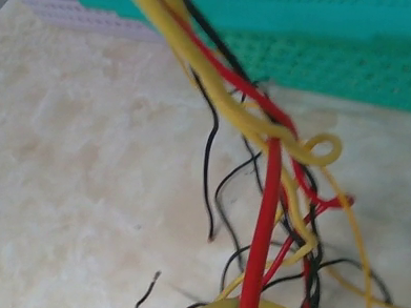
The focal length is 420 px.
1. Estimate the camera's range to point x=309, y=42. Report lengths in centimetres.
18.8 centimetres
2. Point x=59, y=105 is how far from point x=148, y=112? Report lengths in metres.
0.113 metres
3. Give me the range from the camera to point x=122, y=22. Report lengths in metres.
0.363 metres
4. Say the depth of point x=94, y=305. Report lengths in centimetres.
26.0 centimetres
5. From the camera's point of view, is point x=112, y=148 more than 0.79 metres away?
no
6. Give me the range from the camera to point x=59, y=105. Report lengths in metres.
0.398 metres
